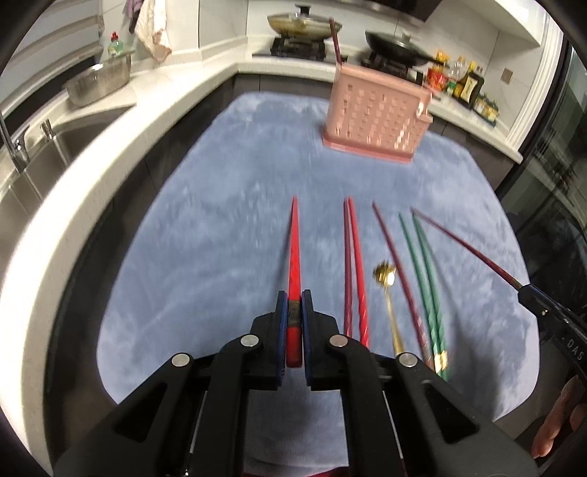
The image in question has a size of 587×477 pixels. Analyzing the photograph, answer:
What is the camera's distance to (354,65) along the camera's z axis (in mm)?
676

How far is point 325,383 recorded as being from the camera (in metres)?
0.060

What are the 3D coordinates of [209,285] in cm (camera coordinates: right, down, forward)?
(-8.7, 4.8, 21.7)

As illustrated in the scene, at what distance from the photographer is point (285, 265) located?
9.43 inches

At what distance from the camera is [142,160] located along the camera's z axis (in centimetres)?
29.9

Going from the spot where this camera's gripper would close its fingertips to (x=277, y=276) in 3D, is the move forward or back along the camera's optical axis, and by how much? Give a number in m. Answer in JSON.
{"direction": "forward", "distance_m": 0.101}

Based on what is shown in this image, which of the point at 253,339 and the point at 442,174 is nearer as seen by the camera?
the point at 253,339

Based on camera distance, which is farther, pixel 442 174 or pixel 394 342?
pixel 442 174

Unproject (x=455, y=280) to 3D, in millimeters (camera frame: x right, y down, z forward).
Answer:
(223, 58, 250)

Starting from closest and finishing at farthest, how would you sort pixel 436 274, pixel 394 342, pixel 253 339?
pixel 253 339 < pixel 394 342 < pixel 436 274

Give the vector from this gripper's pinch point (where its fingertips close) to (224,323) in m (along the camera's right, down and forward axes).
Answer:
(-0.066, 0.047, 0.067)

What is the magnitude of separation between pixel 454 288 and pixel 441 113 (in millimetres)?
714

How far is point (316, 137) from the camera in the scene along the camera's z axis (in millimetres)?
389

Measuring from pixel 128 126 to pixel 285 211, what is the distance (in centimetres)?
31.0

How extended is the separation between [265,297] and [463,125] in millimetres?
932

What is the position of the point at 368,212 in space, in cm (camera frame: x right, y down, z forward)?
(10.3, -3.6, 29.7)

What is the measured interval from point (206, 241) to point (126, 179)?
18.2 cm

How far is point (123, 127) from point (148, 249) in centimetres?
23.9

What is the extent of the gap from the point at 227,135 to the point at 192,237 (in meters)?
0.218

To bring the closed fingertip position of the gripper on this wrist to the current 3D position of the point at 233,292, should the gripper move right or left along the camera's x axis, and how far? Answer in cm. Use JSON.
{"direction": "left", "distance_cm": 6.0}

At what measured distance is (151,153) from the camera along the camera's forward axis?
0.323 metres

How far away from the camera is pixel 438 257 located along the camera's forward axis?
26.9cm

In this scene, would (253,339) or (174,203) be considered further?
(174,203)

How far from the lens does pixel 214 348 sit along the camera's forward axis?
18.3cm

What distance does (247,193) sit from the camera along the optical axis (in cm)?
29.2

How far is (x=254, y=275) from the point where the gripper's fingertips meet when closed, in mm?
107

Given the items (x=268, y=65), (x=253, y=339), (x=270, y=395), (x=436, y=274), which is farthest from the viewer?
(x=268, y=65)
